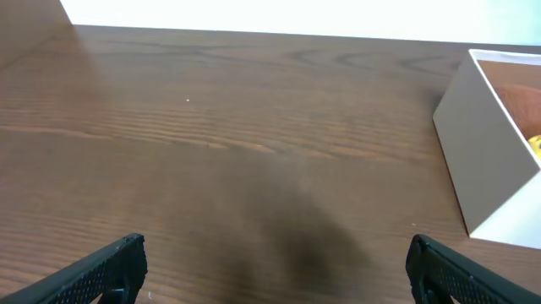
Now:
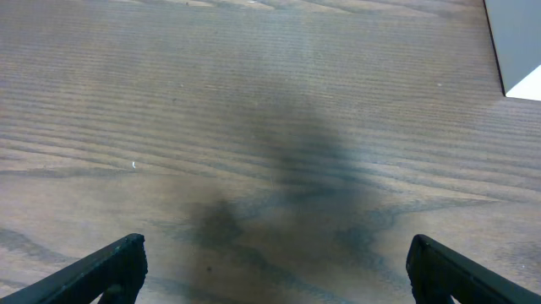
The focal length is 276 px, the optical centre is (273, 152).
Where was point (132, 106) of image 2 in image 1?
[154, 238]
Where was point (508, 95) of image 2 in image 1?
[472, 235]
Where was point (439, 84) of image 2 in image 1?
[413, 224]
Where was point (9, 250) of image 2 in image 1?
out of view
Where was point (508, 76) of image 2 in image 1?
[468, 219]
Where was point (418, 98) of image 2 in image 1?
[397, 237]
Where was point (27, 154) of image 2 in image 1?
hidden
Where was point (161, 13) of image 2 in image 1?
[186, 153]
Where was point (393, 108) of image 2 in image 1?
[376, 246]
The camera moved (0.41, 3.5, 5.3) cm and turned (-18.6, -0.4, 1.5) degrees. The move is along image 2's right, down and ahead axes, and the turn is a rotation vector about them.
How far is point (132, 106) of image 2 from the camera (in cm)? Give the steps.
In image 1: (154, 238)
Lens distortion: small
Corrected for the turn = (154, 238) rotated by (18.6, 0.4, -1.5) degrees = (163, 149)
Parallax in y = 149 - 106 = 43 px
Pixels from centre = 149 - 152 = -3 px
Depth = (focal length · move down - pixels from centre · move ahead) / parallax = (276 · 3.5 - (-3) · 5.3) / 43 = (966 - (-15.9)) / 43 = 981.9 / 43 = 22.8 cm
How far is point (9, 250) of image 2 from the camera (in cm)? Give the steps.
In image 1: out of view, so can't triangulate
Depth ≈ 18.0 cm
